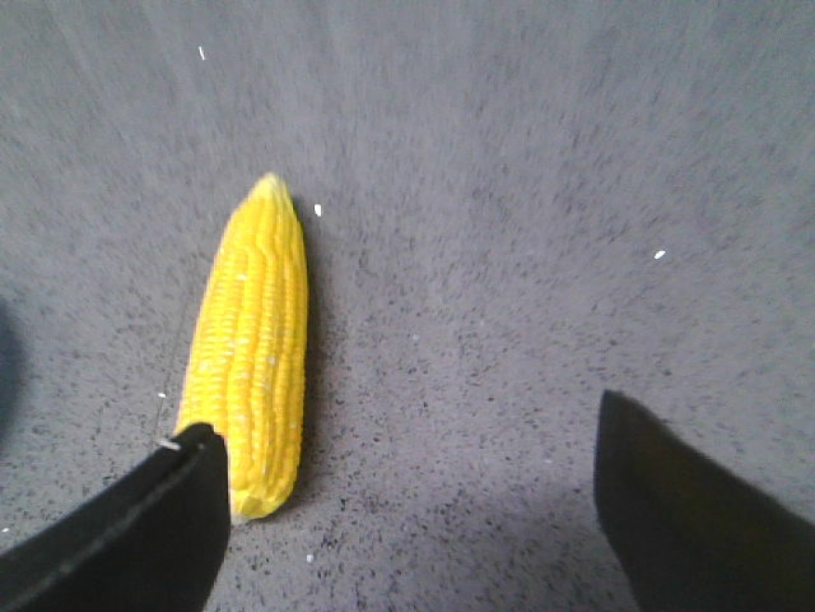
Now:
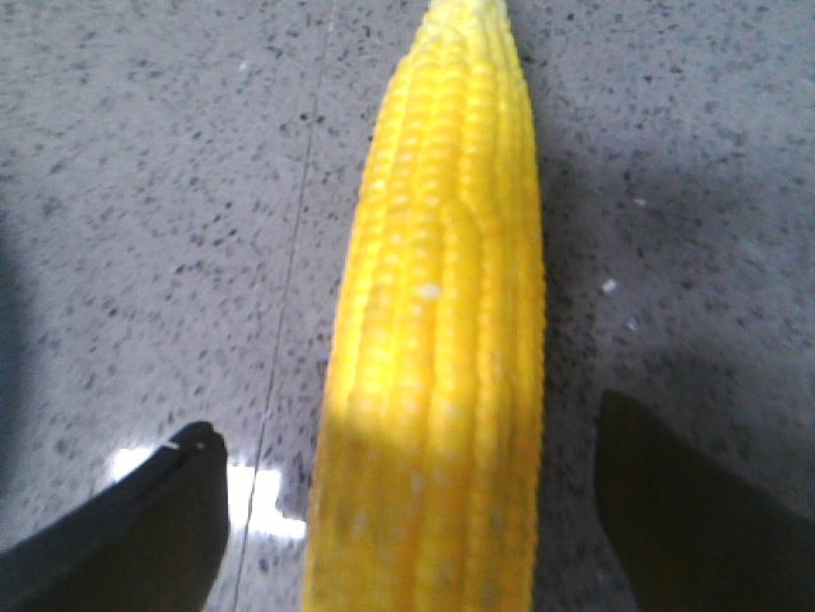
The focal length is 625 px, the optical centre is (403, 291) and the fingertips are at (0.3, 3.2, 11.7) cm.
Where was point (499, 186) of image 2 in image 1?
[276, 242]
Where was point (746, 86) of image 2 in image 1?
[413, 220]
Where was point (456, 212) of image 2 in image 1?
[253, 249]
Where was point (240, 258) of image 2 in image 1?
[154, 320]
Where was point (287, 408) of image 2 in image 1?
[176, 388]
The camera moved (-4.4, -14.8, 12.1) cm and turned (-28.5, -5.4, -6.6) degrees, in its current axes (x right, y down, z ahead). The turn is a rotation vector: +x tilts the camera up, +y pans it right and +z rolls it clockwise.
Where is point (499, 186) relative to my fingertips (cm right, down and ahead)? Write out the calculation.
Same point in image 1: (276, 242)
Lens distortion: small
With the camera's turn undone = (276, 242) rotated by (28.5, 5.4, 6.6) degrees = (347, -125)
Shift in y = -125 − 186 = -311 px
Pixels from centre = -125 − 291 = -416 px
Depth = (focal length × move down − pixels from centre × move ahead) / shift = (625 × (-14.8) − (-416) × 12.1) / (-311) = (-9250 − (-5033.6)) / (-311) = -4216.4 / (-311) = 13.6 cm
Right of the camera = (x − centre x) × depth / focal length = (499 − 403) × 13.6 / 625 = 2.1 cm
Down from the camera = (y − centre y) × depth / focal length = (186 − 291) × 13.6 / 625 = -2.3 cm
From the fingertips = (right, down, depth) − fingertips = (2.1, -2.3, 13.6) − (0.3, 3.2, 11.7) = (1.8, -5.5, 1.9) cm
Between the fingers? no
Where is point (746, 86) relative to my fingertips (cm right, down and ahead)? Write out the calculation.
Same point in image 1: (413, 220)
Lens distortion: small
With the camera's turn undone = (413, 220) rotated by (28.5, 5.4, 6.6) degrees = (513, -142)
Shift in x = 513 − 746 = -233 px
Pixels from centre = 513 − 403 = 110 px
Depth = (focal length × move right − pixels from centre × move ahead) / shift = (625 × (-4.4) − 110 × 12.1) / (-233) = (-2750 − 1331) / (-233) = -4081 / (-233) = 17.5 cm
Right of the camera = (x − centre x) × depth / focal length = (746 − 403) × 17.5 / 625 = 9.6 cm
Down from the camera = (y − centre y) × depth / focal length = (86 − 291) × 17.5 / 625 = -5.7 cm
From the fingertips = (right, down, depth) − fingertips = (9.6, -5.7, 17.5) − (0.3, 3.2, 11.7) = (9.3, -8.9, 5.8) cm
Between the fingers? no
